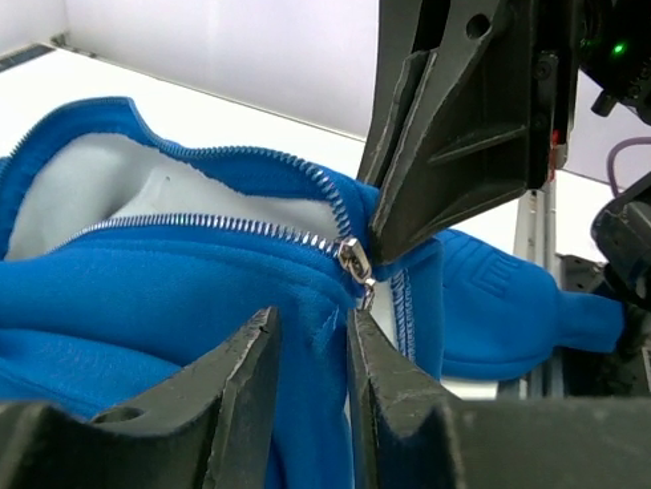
Operator: Pixel [484, 64] vs pixel [553, 362], which is nearer the lens?
Robot: pixel [484, 64]
Operator: How far away does pixel [199, 130] sit from the point where this was shot?
Robot: 64.3 centimetres
Operator: Is pixel [242, 221] further away from the camera than pixel [91, 427]? Return a boolean.
Robot: true
Operator: Camera distance of pixel [339, 407]?
Robot: 15.0 centimetres
Operator: Pixel [273, 227] — depth?
Robot: 15.7 centimetres
